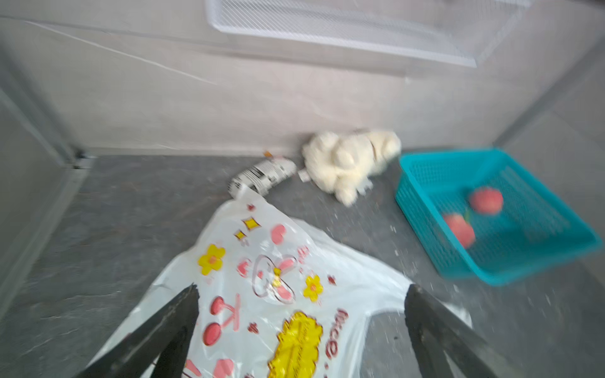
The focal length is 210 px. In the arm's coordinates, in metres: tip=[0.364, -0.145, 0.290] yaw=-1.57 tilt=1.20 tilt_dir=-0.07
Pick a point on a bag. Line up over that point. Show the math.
Bag: pixel (278, 294)
Where the gripper would land: (271, 354)
Gap right in the image ≈ 0.003 m
Gap up in the image ≈ 0.065 m
Image right, in the arm's axes = (cos(yaw), sin(yaw)) = (cos(-1.57), sin(-1.57)) = (0.001, -1.000)
Image up, in the arm's axes = (-sin(yaw), cos(yaw)) = (1.000, 0.001)
Move = gap right × image right + gap up × image up = 0.003 × (0.001, -1.000) + 0.065 × (1.000, 0.001) = (0.065, -0.003) m
Goal = tip + move = (0.364, -0.145) + (0.065, -0.003) = (0.429, -0.148) m
Length of the move = √(0.065² + (-0.003)²) = 0.065 m
Lined up before moving (within 0.02 m)? 0.065 ≥ 0.02, so no
